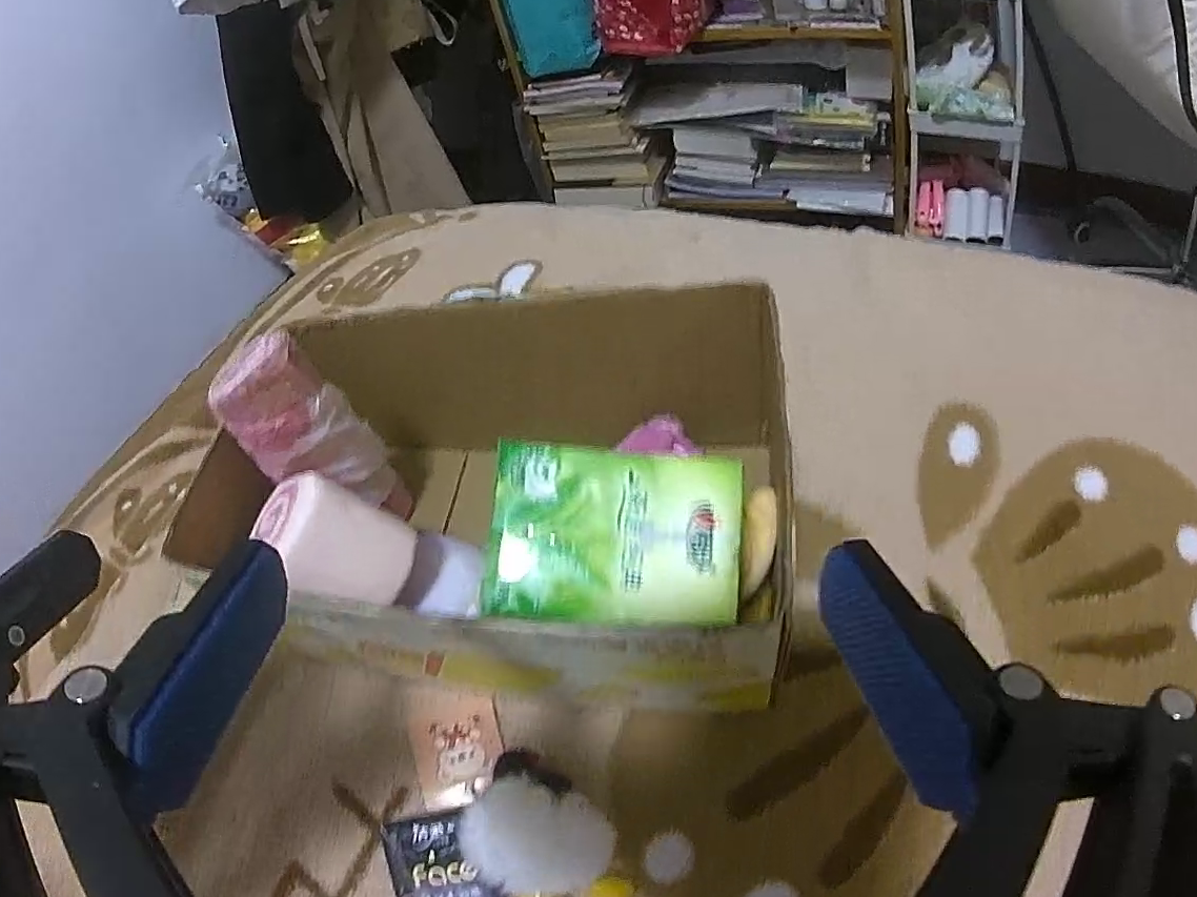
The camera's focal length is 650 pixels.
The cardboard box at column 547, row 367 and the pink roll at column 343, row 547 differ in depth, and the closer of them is the pink roll.
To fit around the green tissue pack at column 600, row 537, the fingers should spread 5.0 centimeters.
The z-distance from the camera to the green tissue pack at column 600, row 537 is 18.1 centimeters.
